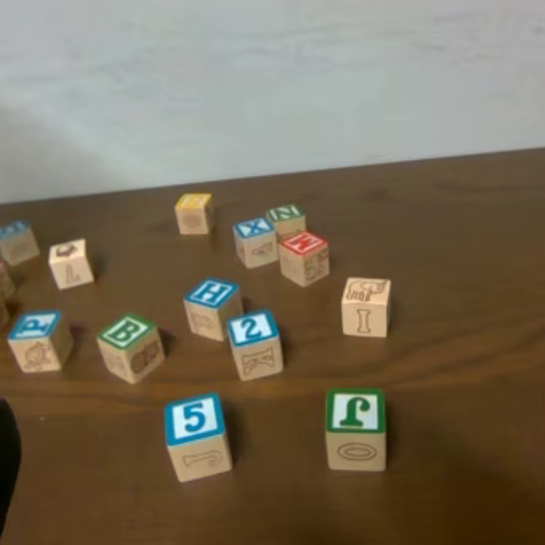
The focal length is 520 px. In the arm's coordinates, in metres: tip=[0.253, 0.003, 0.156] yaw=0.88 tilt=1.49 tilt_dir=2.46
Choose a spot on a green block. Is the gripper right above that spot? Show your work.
Green block: pixel (355, 406)
Going straight down, the gripper lands: below the picture
Error right in the picture ≈ 0.025 m
Error up in the picture ≈ 0.133 m
Picture right, in the arm's axes = (cos(yaw), sin(yaw)) = (cos(0.88), sin(0.88)) = (0.637, 0.771)
Picture up, in the arm's axes = (-sin(yaw), cos(yaw)) = (-0.771, 0.637)
Move = error right × picture right + error up × picture up = 0.025 × (0.637, 0.771) + 0.133 × (-0.771, 0.637) = (-0.087, 0.104) m
Target = tip + move = (0.253, 0.003) + (-0.087, 0.104) = (0.166, 0.107) m
Length of the move = √((-0.087)² + 0.104²) = 0.136 m
Lined up (within 0.02 m)? 0.136 ≥ 0.02, so no
